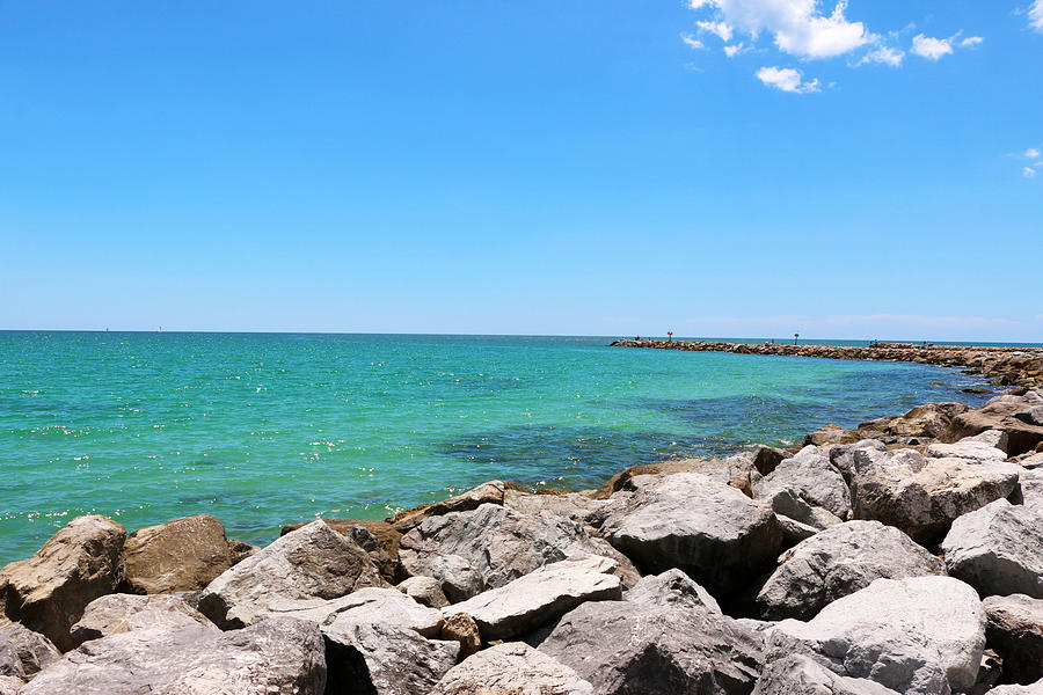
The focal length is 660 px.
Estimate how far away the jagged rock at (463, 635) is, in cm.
420.3
